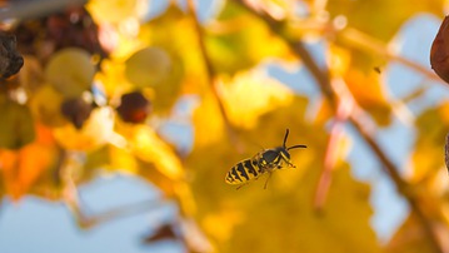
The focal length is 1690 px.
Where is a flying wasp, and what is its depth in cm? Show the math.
Position in the image: (262, 164)
Endpoints: (227, 182), (303, 144)
Size in pixels = √((303 − 227)² + (182 − 144)²) = 85 px
Physical size ≈ 1.8 cm
Depth = focal length × physical size / size in pixels = 1690 × 1.8 / 85 = 35.8 cm
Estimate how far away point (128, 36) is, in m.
0.426
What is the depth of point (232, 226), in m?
0.422
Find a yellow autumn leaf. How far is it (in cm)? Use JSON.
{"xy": [283, 246], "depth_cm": 41.8}
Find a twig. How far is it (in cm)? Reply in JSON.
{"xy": [354, 115], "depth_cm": 43.2}
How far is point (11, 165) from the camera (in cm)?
41.7
